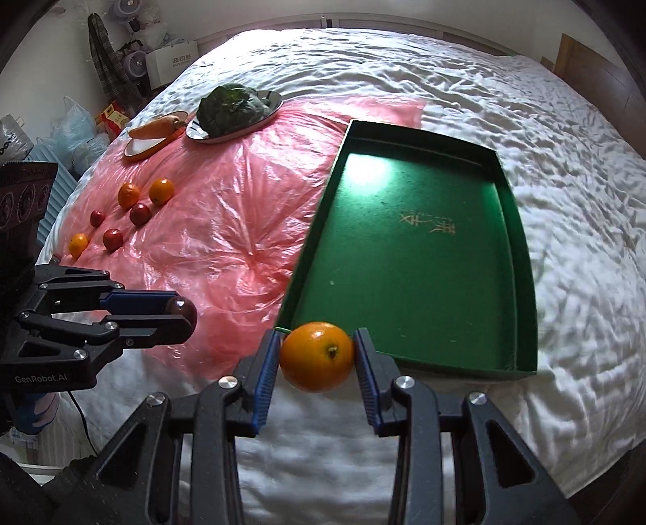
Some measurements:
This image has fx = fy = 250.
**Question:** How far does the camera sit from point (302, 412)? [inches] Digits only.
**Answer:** 6.6

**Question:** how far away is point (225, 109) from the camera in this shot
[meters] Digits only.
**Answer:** 0.321

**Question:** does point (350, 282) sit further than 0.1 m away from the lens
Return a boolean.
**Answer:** true

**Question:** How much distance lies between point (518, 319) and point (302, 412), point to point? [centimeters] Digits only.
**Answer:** 21.5

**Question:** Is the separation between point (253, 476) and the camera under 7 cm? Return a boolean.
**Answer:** false

